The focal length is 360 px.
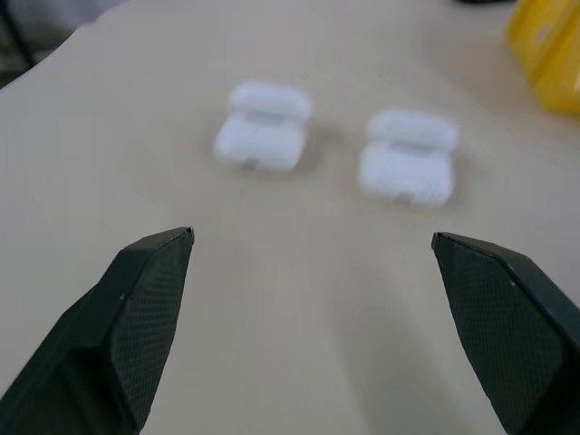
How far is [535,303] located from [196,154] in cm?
20.7

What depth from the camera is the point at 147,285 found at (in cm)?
6.9

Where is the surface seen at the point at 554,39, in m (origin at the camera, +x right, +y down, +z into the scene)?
(0.204, -0.139, 0.269)

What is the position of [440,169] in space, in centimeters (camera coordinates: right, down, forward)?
(8.7, -2.9, 20.3)

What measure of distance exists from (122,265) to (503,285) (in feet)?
0.247

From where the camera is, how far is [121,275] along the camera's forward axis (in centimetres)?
6.7

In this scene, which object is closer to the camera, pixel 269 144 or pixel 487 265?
pixel 487 265

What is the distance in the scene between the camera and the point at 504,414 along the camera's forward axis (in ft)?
0.224

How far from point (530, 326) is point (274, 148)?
0.175 m

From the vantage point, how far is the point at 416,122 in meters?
0.213

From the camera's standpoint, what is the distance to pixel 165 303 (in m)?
0.079

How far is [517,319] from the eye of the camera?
0.215 ft

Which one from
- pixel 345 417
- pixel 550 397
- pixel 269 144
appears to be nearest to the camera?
pixel 550 397

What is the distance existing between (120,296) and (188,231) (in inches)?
1.56

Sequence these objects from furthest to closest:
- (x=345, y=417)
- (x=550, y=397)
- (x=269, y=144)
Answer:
(x=269, y=144) → (x=345, y=417) → (x=550, y=397)

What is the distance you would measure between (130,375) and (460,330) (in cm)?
7.4

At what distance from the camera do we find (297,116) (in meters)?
0.231

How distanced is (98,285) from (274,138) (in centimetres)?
17.0

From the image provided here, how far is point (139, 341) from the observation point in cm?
6.6

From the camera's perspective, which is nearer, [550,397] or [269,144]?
[550,397]

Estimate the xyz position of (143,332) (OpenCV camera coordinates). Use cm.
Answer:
(-2.8, 2.2, 6.8)

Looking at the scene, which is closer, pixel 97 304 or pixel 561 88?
pixel 97 304

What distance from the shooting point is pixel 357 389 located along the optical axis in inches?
5.26
